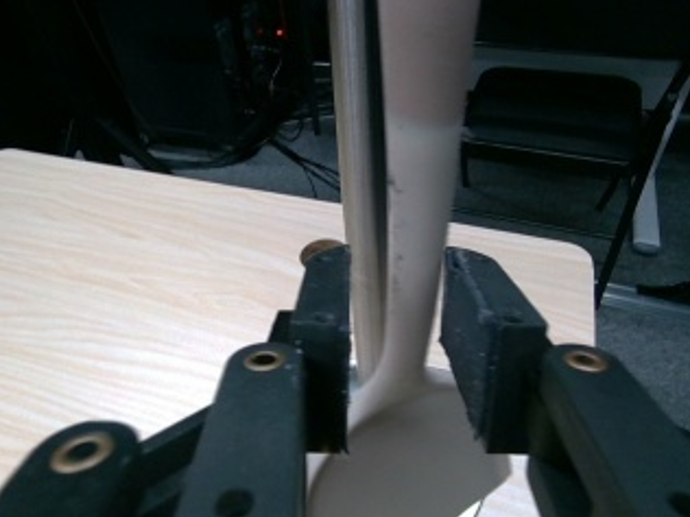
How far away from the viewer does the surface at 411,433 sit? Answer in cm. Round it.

Its depth is about 11 cm.

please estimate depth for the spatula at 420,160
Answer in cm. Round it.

Approximately 8 cm.

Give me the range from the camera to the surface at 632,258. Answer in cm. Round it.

Close to 127 cm.

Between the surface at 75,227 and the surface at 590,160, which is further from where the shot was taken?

The surface at 590,160 is deeper.

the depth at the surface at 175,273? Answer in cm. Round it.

It's 47 cm away.

